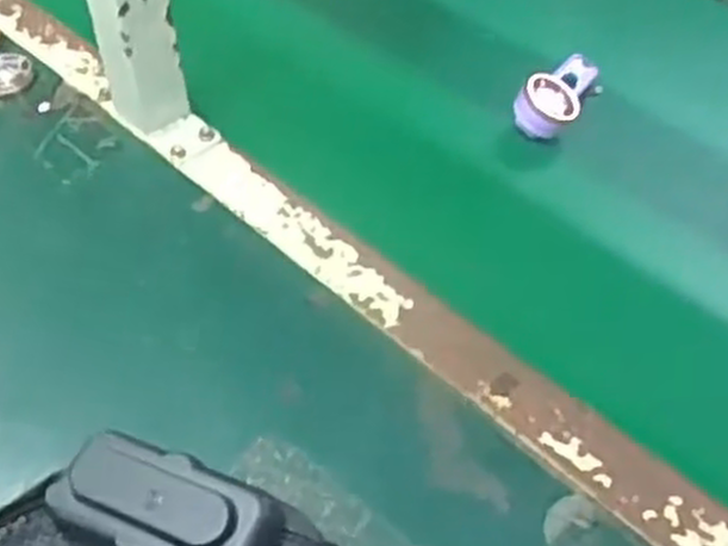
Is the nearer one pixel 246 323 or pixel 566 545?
pixel 566 545

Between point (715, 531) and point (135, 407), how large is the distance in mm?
294

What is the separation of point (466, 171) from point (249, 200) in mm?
174

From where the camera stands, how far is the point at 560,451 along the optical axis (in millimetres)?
471

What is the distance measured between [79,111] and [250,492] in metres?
0.343

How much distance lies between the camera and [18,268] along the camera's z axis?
0.556 metres

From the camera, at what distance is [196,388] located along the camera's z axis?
50.3 cm

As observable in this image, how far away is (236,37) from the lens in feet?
2.607

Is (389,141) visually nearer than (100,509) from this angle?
No

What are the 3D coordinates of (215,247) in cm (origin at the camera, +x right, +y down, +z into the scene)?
(-8.9, -1.5, 56.0)

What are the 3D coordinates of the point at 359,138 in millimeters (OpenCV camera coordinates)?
(-4, -104, 729)

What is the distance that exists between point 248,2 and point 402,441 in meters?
0.470

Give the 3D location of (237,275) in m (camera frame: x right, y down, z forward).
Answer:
(-0.073, 0.002, 0.545)

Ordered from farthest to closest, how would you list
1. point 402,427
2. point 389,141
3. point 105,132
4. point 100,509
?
1. point 389,141
2. point 105,132
3. point 402,427
4. point 100,509

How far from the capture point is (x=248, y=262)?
1.803ft

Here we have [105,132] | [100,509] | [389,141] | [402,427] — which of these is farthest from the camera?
[389,141]

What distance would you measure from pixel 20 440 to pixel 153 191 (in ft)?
0.591

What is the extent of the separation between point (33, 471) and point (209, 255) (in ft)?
0.515

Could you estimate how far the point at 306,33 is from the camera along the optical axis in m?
0.783

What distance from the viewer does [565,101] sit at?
0.619 meters

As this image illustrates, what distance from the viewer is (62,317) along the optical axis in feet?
1.745

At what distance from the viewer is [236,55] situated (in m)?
0.787

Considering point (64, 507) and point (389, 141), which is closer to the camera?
point (64, 507)
